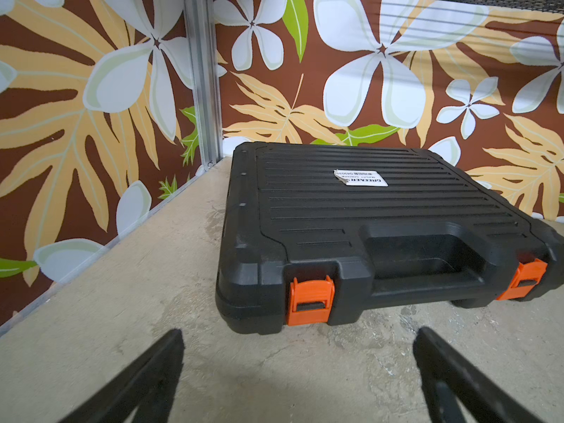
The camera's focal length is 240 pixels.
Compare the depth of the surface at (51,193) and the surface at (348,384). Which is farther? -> surface at (51,193)
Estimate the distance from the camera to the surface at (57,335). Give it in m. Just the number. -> 0.216
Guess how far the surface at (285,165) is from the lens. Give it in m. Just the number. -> 0.321
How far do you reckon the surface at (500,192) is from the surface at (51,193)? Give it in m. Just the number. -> 0.704
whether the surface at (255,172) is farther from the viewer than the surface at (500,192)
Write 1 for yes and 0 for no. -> 0
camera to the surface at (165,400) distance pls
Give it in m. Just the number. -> 0.088
